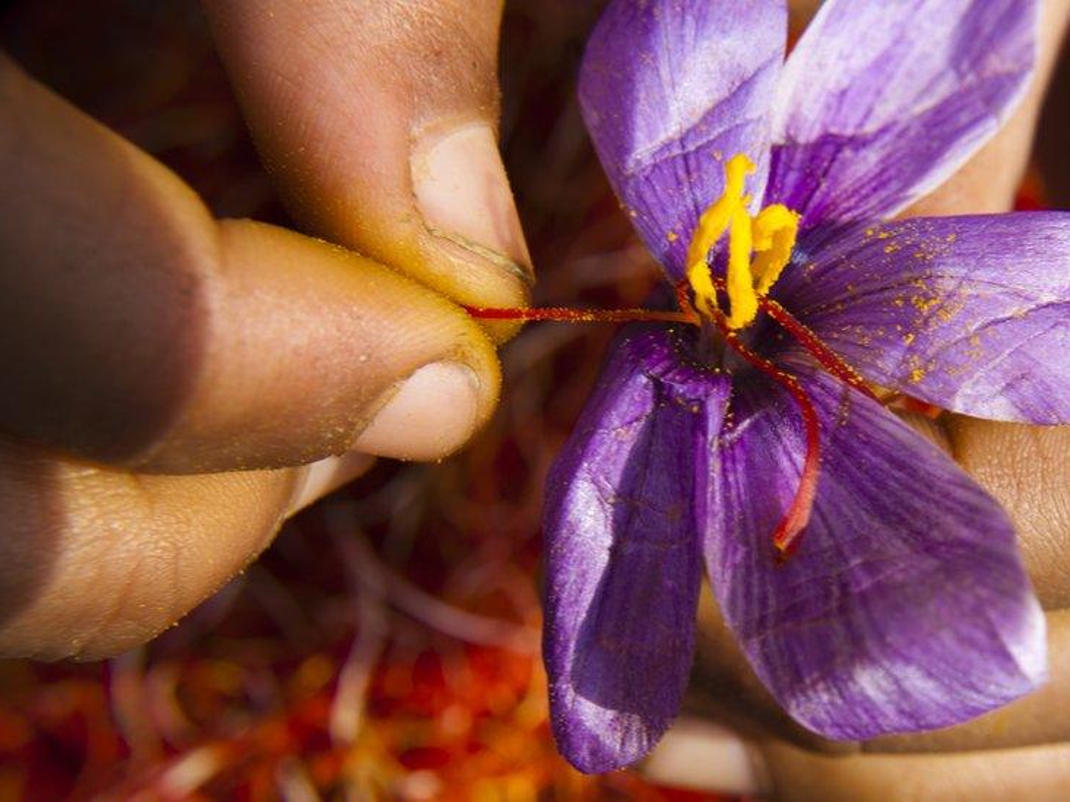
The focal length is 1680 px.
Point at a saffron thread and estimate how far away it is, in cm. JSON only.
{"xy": [812, 447], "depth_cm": 12.4}
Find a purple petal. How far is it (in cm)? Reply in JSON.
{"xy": [624, 551], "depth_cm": 12.5}
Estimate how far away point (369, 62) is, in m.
0.129
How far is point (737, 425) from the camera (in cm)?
13.1
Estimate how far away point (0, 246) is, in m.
0.106
